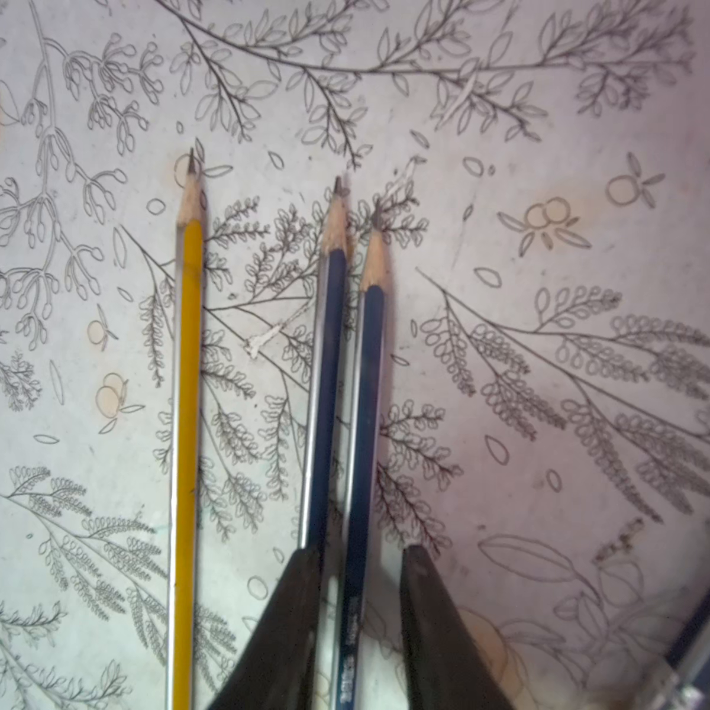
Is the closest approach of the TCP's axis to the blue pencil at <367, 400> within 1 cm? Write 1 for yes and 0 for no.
0
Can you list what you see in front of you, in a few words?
Pencils, gripper fingers, a leaf-patterned surface
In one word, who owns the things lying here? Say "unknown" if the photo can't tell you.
Unknown
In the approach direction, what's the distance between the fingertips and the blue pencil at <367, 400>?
about 1.9 cm
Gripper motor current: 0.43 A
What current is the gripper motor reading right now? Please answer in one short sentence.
The gripper motor current reads 0.43 A.
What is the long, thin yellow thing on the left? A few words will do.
A sharpened pencil
